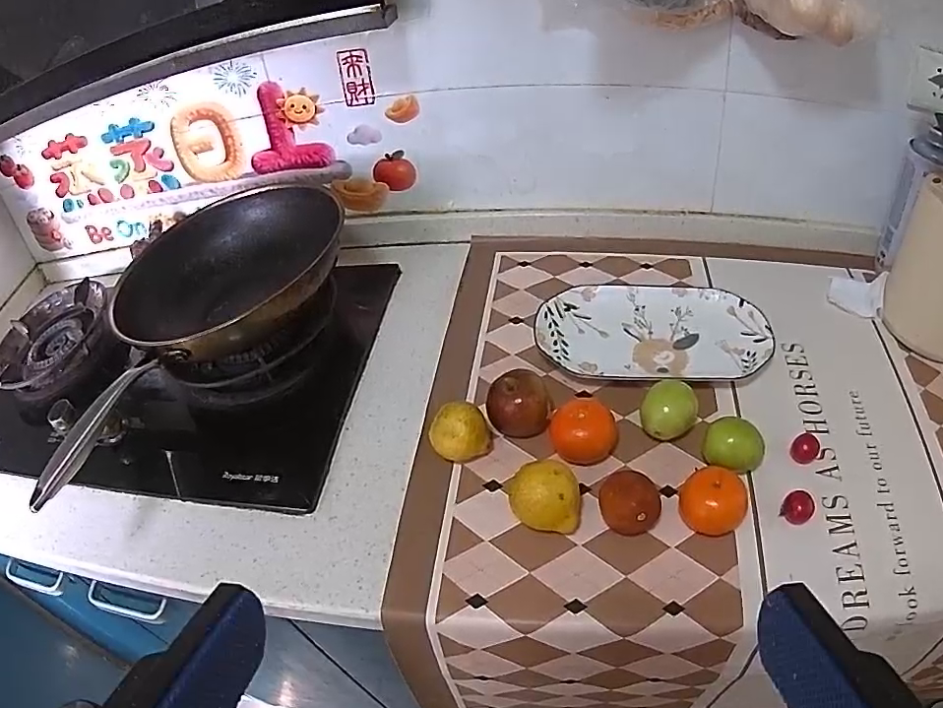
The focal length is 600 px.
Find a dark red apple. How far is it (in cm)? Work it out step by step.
Pixel: (520, 403)
Edge pixels: (519, 369), (519, 439)
Span in the image = 439 - 369 = 70 px
Physical span: about 6.8 cm
Distance = focal length * physical span / span in the image = 600 * 6.8 / 70 = 58.3 cm
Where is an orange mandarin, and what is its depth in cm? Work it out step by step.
Pixel: (584, 429)
Edge pixels: (547, 431), (618, 431)
Span in the image = 618 - 547 = 71 px
Physical span: about 6.7 cm
Distance = focal length * physical span / span in the image = 600 * 6.7 / 71 = 56.6 cm
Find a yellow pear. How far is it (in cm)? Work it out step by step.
Pixel: (458, 429)
Edge pixels: (444, 404), (472, 460)
Span in the image = sqrt((472 - 444)^2 + (460 - 404)^2) = 63 px
Physical span: about 5.9 cm
Distance = focal length * physical span / span in the image = 600 * 5.9 / 63 = 56.2 cm
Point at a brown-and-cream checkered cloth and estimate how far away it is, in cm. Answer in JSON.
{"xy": [584, 629], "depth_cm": 47.2}
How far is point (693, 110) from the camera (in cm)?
67.4
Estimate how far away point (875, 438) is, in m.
0.56
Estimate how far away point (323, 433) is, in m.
0.62
